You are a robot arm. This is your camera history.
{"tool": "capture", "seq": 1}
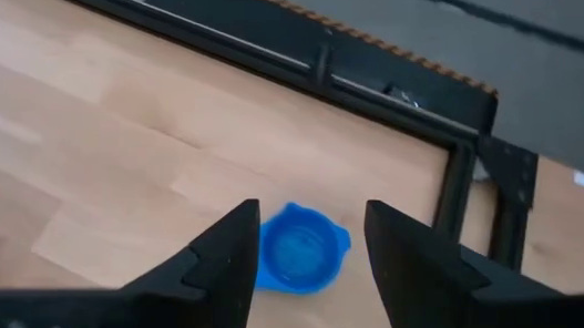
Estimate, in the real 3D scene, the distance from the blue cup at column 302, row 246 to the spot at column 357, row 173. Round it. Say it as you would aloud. Ten centimetres.
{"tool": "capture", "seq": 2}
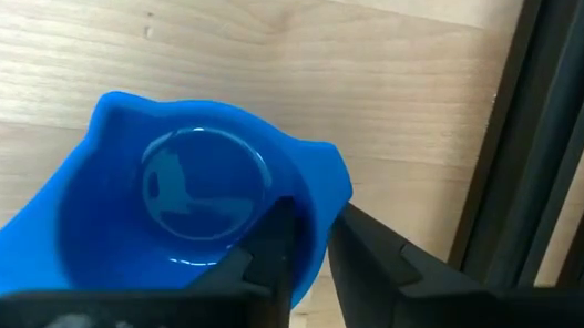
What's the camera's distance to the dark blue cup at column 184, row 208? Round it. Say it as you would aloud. Eleven centimetres.
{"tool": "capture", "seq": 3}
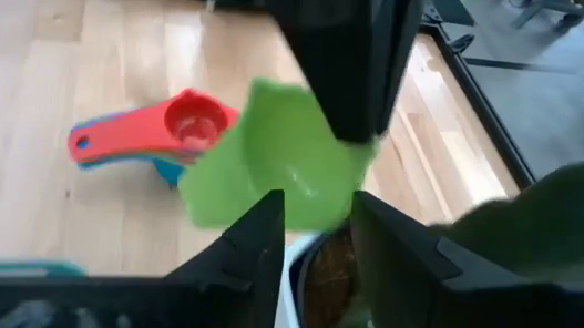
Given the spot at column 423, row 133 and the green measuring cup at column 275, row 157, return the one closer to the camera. The green measuring cup at column 275, row 157.
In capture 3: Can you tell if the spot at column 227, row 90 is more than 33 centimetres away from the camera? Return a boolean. True
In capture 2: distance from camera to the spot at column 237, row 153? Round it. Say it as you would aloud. Eleven centimetres.
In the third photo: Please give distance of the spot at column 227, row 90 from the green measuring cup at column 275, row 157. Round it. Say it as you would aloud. Thirty-three centimetres.
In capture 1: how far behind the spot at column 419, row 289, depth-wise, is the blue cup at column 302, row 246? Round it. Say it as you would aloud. Twenty-two centimetres.
